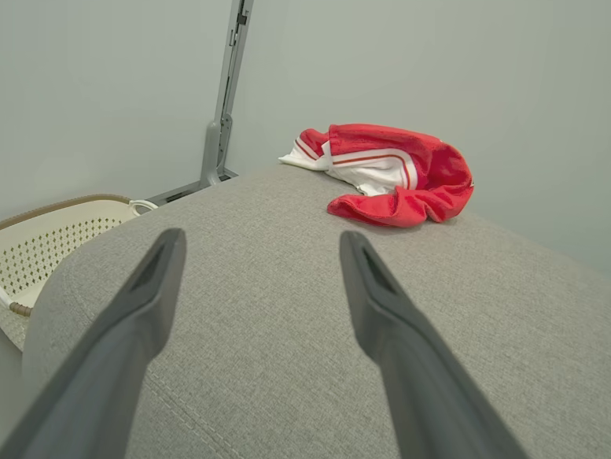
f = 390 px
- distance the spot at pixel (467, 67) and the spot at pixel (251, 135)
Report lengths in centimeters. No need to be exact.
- About 54 cm, straight-line.
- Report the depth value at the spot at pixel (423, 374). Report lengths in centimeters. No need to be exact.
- Roughly 7 cm.
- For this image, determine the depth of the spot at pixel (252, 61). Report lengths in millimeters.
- It's roughly 964 mm from the lens.
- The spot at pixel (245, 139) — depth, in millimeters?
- Approximately 1062 mm.
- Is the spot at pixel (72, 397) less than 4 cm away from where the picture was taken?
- No
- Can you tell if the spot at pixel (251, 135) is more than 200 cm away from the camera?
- No
